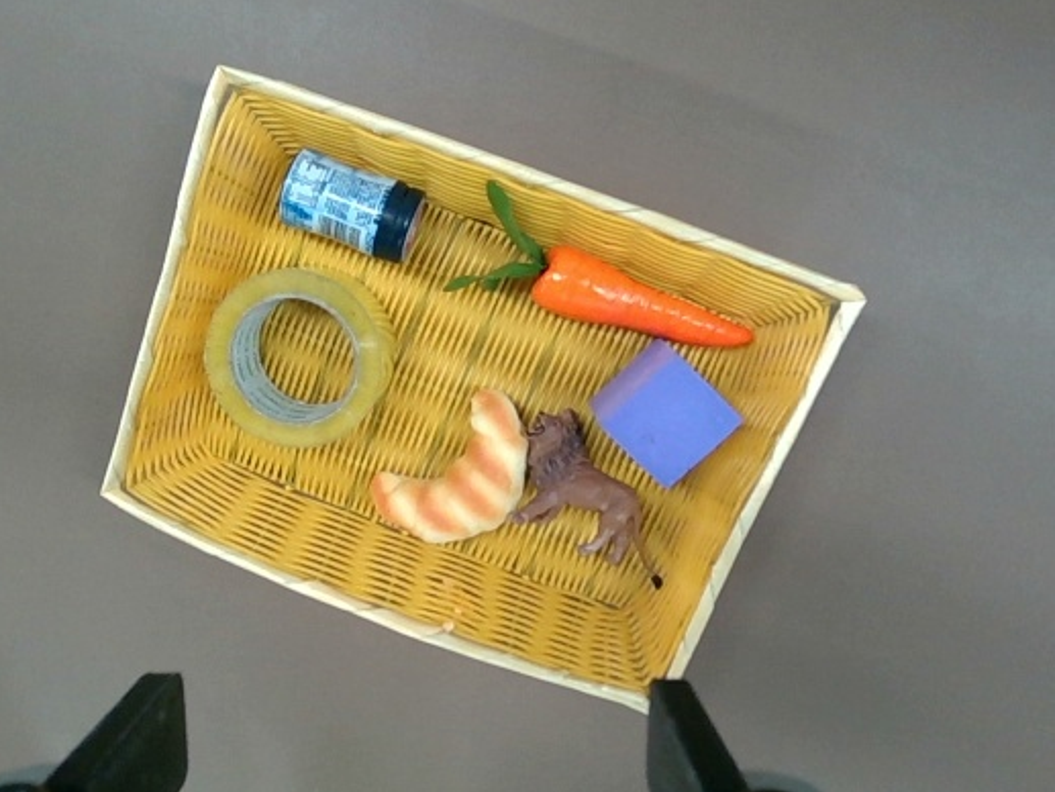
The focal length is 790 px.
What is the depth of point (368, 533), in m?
0.55
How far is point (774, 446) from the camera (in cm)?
46.0
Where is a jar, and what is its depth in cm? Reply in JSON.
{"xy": [349, 205], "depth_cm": 46.0}
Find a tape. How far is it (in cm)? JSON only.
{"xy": [303, 356], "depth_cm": 53.6}
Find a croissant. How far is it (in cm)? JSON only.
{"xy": [462, 478], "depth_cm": 51.2}
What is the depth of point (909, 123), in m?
0.48
